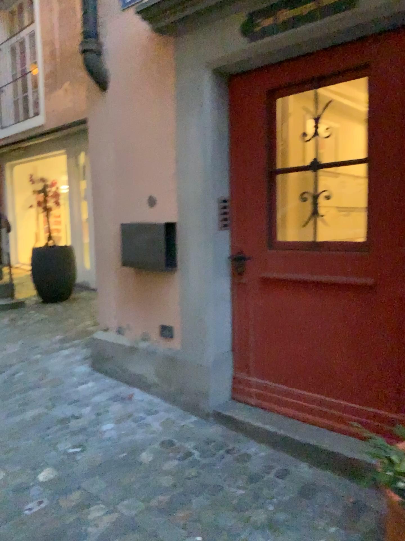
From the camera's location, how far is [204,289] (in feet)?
8.44

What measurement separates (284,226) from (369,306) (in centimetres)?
169

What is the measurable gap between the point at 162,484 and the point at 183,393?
2.43ft

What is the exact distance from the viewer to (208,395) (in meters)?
2.60

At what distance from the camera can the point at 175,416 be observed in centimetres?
262

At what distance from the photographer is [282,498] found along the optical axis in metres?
1.92

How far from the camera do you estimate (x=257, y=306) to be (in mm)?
2586

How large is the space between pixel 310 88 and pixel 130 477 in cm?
206

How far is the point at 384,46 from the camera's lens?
78.2 inches

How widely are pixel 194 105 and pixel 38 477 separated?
203cm

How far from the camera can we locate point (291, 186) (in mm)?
3756

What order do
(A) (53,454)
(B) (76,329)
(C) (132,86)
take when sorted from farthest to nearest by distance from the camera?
(B) (76,329)
(C) (132,86)
(A) (53,454)

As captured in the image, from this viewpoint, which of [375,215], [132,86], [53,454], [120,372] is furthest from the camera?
[120,372]

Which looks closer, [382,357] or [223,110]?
[382,357]

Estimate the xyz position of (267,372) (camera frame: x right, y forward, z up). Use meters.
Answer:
(0.38, 2.57, -0.61)

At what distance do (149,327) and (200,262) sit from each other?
2.12ft

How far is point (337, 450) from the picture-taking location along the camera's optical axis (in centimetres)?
210

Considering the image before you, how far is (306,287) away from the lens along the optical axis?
92.9 inches

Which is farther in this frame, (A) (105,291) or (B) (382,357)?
(A) (105,291)

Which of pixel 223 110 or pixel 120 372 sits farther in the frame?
pixel 120 372

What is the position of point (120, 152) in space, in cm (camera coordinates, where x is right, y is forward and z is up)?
(-54, 297, 74)

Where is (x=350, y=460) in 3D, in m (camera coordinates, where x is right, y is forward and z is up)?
(0.68, 2.06, -0.90)

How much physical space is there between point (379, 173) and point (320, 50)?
70 centimetres
